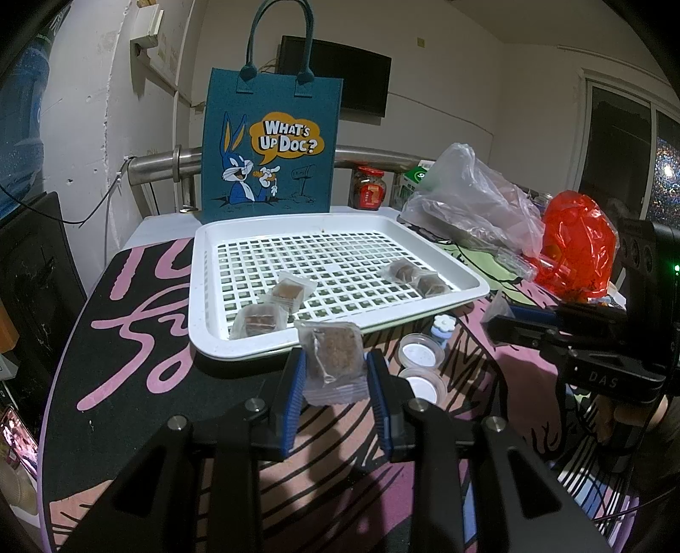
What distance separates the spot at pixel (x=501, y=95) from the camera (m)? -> 1.744 metres
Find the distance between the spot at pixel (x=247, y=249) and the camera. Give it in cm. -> 32.9 centimetres
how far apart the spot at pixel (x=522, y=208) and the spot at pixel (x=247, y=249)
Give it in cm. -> 47.2 centimetres
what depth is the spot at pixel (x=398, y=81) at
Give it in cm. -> 142.5 centimetres
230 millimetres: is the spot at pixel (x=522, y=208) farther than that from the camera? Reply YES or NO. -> YES
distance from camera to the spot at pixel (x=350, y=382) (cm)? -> 11.8 centimetres
